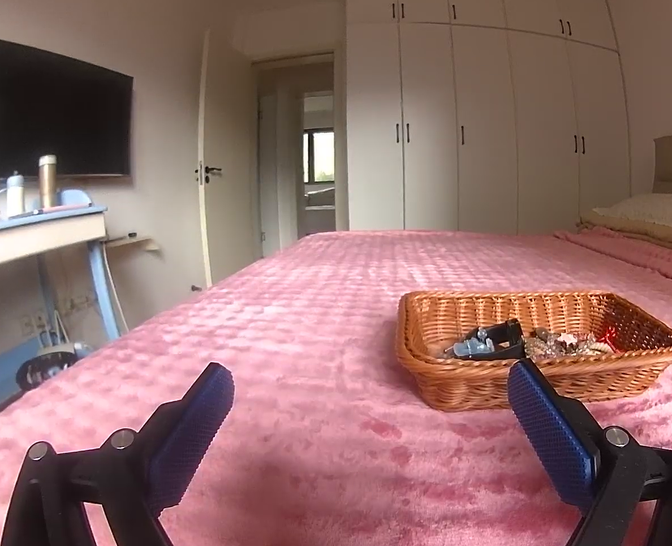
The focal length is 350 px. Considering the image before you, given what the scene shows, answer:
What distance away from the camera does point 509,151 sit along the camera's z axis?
76.14 inches

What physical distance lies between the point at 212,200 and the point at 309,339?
2126mm

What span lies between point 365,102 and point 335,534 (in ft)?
7.387

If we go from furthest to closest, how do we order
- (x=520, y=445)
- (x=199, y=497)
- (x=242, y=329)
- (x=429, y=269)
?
(x=429, y=269)
(x=242, y=329)
(x=520, y=445)
(x=199, y=497)

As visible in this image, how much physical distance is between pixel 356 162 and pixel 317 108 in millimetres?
2476

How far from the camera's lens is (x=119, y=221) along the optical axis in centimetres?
156.4

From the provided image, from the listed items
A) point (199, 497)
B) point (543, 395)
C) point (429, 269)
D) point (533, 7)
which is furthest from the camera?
point (533, 7)

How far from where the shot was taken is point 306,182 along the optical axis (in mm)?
4559

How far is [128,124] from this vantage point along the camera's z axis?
4.760 feet

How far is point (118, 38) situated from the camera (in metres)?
1.251

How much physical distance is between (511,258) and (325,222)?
3831 mm

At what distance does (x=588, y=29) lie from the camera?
156.4 centimetres

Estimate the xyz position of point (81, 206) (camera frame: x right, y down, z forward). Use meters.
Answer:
(-0.773, -0.192, 0.829)

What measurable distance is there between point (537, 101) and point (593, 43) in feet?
2.581

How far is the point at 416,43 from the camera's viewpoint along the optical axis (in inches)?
74.10

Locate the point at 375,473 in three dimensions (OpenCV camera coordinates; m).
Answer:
(0.023, 0.132, 0.202)

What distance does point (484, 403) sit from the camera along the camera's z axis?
25.4cm

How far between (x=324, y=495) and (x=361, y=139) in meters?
2.145

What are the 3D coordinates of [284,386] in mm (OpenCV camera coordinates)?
(-50, 107, 317)

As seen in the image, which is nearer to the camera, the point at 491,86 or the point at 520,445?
the point at 520,445

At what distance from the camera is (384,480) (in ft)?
0.640

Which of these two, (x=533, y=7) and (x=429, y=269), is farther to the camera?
(x=533, y=7)
